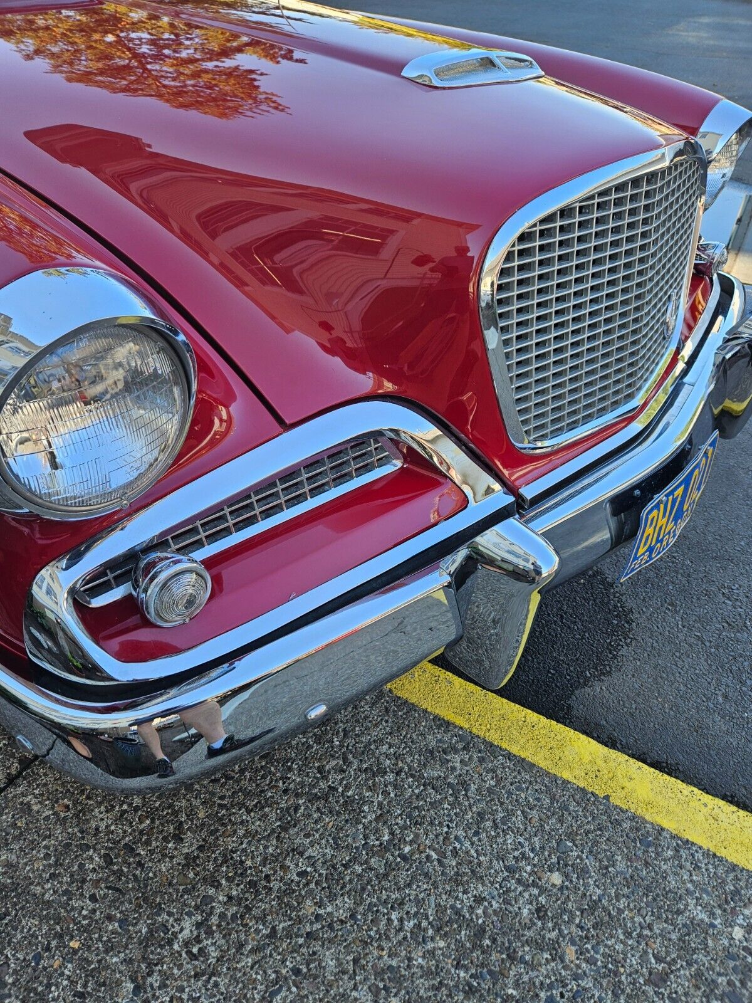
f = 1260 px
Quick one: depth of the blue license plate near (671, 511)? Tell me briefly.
1.93 m, roughly.

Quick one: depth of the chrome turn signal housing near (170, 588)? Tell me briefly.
1.44 m, roughly.

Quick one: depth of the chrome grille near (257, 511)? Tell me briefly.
1.54 m, roughly.

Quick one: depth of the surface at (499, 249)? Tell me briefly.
1.60 m, roughly.

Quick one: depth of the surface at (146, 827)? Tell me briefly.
1.85 m, roughly.

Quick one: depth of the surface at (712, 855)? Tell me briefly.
1.81 m, roughly.

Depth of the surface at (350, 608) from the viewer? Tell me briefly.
About 1.57 m.

